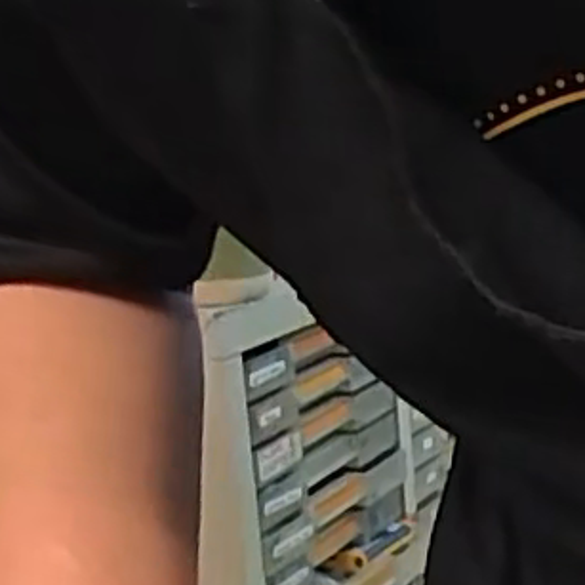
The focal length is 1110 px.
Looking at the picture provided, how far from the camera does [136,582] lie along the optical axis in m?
0.290

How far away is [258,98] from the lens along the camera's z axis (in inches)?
9.86

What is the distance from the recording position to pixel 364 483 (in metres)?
1.009

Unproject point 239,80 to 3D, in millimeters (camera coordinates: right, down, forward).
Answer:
(-12, -47, 251)

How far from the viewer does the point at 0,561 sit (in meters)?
0.307

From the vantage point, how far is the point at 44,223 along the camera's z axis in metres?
0.360

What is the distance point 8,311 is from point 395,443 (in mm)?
716

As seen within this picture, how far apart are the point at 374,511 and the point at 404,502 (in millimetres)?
42

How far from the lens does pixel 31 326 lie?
0.369m

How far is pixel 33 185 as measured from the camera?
35.0 cm

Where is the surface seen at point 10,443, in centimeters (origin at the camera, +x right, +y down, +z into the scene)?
(-8.7, 4.7, 33.9)

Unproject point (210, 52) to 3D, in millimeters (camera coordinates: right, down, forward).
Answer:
(-19, -54, 252)

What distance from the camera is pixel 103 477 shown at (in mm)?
318

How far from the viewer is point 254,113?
25.5 centimetres
